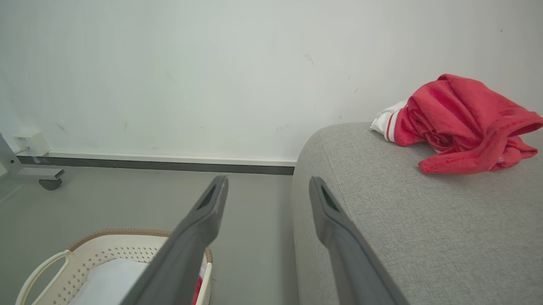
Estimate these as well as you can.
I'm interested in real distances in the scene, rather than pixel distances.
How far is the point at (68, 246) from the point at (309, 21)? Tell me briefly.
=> Best guess: 0.911 m.
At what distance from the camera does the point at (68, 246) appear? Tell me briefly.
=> Estimated at 0.559 m.
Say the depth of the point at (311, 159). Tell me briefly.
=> Maybe 0.414 m.
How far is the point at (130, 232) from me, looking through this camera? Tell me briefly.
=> Close to 0.441 m.
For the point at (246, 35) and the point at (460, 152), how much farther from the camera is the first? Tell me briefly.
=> Looks like 0.317 m.
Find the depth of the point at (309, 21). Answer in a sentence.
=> The depth is 0.543 m.
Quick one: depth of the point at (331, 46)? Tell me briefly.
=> Depth: 0.576 m.
